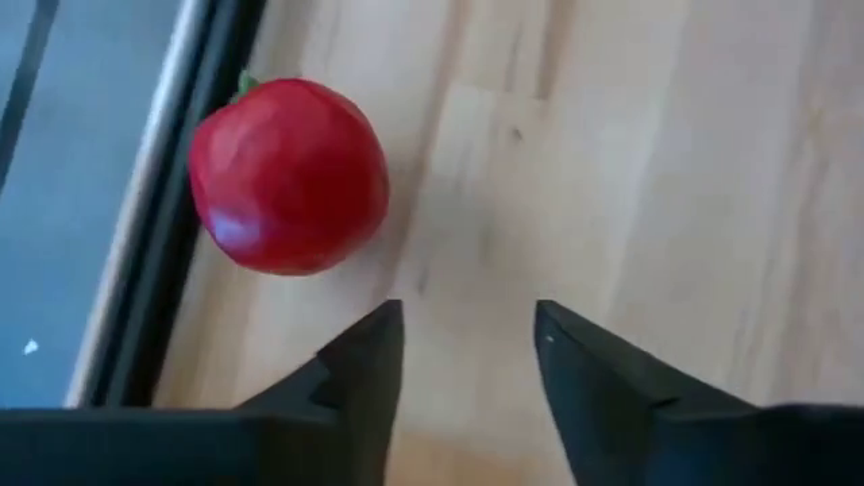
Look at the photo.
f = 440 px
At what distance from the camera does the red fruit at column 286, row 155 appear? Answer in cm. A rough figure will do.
Roughly 13 cm from the viewpoint.
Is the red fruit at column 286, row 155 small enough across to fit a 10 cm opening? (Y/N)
Y.
